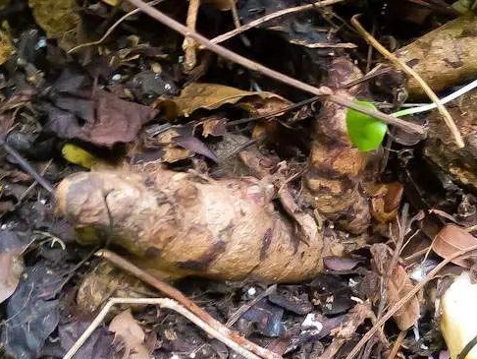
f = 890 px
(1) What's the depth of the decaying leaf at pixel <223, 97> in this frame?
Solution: Approx. 0.315 m
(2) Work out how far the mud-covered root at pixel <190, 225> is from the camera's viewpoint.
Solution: Approx. 0.284 m
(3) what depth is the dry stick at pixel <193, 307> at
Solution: Approx. 0.289 m
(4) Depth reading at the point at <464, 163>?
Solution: Approx. 0.315 m
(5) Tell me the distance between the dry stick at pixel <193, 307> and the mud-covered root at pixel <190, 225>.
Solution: Approx. 0.027 m
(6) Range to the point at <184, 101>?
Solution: Approx. 0.316 m
